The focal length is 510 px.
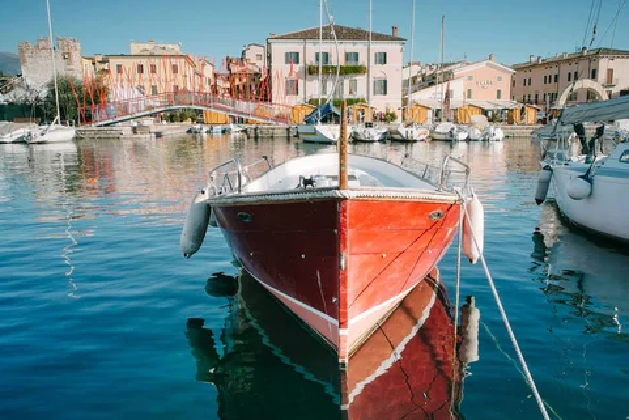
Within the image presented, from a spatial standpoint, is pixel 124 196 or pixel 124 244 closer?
pixel 124 244

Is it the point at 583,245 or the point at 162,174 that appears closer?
the point at 583,245

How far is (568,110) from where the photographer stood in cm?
1464

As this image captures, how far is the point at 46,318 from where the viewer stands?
7.31 m

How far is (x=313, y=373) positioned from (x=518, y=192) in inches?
584

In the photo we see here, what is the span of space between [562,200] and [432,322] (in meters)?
8.12

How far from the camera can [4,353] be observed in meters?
6.26

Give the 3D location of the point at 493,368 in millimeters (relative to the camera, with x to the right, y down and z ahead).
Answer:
(2027, 1789, 5679)

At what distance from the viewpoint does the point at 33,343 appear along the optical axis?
6533mm

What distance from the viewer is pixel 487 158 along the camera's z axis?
31573mm

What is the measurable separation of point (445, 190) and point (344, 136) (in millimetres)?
2631

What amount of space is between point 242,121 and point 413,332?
60078mm

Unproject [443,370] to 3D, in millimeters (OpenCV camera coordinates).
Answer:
(1449, 1798, 5639)

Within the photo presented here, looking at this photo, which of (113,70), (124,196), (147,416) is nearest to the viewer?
(147,416)

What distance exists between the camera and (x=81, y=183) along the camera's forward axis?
68.6 feet

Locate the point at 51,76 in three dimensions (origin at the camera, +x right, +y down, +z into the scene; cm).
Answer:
(-3211, -1632, 6426)

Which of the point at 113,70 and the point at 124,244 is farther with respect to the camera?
the point at 113,70

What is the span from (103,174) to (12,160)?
1084 centimetres

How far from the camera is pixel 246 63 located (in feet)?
251

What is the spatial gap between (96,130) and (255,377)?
5015 cm

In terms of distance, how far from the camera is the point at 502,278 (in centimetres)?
883

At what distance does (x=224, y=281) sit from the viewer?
8.96 m

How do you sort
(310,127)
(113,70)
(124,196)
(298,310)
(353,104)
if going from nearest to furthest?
(298,310) → (124,196) → (310,127) → (353,104) → (113,70)
